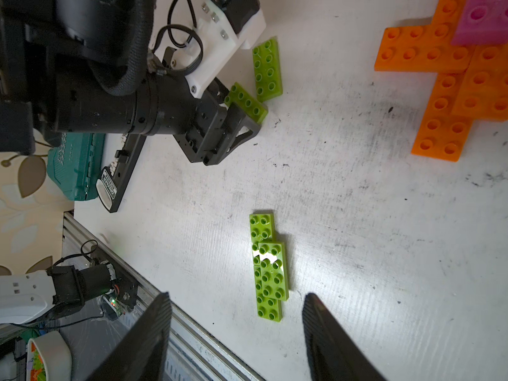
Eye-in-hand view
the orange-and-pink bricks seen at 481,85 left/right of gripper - Right
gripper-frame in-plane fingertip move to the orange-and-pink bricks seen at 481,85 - Right: 17.9 centimetres, up: 8.0 centimetres
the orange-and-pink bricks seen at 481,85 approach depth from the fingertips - 11.1 centimetres
